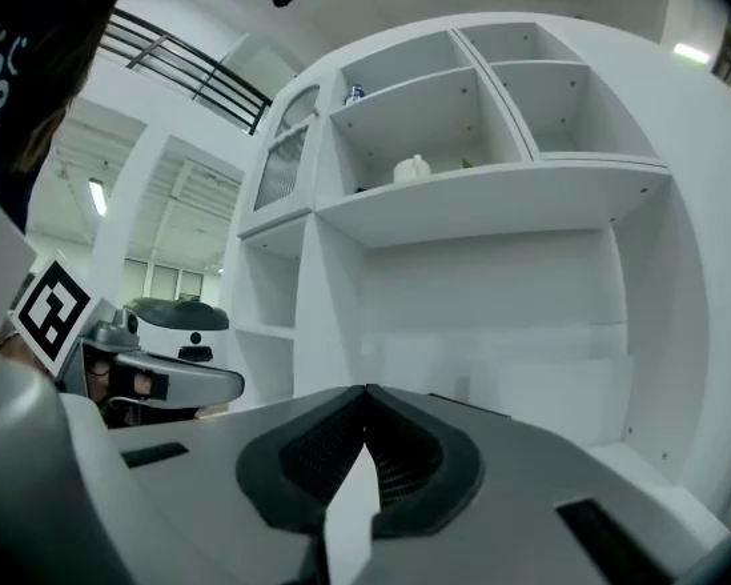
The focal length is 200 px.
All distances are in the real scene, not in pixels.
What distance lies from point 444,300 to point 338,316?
0.916 feet

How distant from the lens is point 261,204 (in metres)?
0.49

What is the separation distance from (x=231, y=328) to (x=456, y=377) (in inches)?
24.03

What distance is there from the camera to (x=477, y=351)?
459 millimetres

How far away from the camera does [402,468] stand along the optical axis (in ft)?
0.23

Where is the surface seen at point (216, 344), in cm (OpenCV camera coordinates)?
(-70.3, 25.0, 81.1)

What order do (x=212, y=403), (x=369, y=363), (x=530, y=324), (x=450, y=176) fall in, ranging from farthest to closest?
(x=369, y=363) > (x=530, y=324) > (x=450, y=176) > (x=212, y=403)

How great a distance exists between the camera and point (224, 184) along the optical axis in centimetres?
194.7

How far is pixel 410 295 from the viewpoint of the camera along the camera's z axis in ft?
1.86

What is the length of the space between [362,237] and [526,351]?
501 mm

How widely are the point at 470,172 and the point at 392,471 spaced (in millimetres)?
353

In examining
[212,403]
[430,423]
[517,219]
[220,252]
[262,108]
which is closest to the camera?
[430,423]

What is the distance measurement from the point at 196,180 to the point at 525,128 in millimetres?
2975

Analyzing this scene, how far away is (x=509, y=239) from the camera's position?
17.52 inches

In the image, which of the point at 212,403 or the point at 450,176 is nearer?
the point at 212,403

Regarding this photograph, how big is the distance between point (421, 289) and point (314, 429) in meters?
0.52

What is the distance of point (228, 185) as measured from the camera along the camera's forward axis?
1989 mm

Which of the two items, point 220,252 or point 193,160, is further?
point 220,252

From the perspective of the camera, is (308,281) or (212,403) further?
(308,281)

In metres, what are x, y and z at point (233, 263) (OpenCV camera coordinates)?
(-0.934, -0.203, 1.269)

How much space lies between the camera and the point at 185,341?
688 mm

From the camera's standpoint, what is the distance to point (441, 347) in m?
0.51

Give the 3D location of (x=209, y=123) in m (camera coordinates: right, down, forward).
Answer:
(-1.380, -1.485, 1.171)
